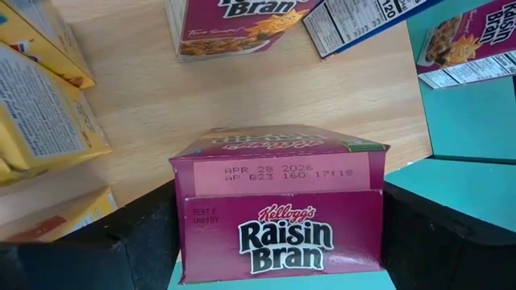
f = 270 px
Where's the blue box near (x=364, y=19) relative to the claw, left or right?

Right.

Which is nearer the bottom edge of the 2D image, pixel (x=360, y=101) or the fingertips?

The fingertips.

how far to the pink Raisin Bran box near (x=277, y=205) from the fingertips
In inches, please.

0.9 inches.

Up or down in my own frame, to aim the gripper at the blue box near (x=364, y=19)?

Up.

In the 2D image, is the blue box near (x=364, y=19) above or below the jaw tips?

Above.

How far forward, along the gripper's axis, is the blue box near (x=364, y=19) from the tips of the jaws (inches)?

4.0 inches.

